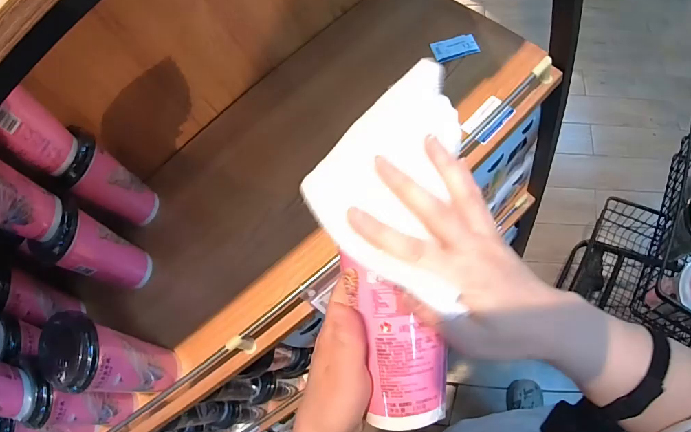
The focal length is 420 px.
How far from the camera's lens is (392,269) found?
23.1cm

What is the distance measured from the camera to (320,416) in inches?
10.21

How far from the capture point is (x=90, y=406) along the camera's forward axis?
405 mm

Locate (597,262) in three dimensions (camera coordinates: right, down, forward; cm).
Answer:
(90.5, 18.9, 132.7)

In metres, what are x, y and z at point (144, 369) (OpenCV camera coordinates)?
(-0.222, 0.180, 0.419)

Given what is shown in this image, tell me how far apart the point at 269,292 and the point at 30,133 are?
13.57 inches

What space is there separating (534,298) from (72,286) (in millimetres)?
668

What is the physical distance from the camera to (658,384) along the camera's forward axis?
227 mm

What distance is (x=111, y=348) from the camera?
1.225 feet

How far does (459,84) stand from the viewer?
543 mm

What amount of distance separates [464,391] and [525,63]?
124.0 cm

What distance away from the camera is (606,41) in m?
1.914

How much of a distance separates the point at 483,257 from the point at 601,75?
83.53 inches

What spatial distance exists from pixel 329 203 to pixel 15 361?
0.425 metres

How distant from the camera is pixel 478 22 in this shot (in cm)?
56.9

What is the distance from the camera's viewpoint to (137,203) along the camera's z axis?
566mm

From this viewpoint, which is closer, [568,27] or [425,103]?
[425,103]

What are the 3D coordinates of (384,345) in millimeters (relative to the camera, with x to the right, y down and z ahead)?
(26, 84, 267)

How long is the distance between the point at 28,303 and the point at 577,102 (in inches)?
85.40
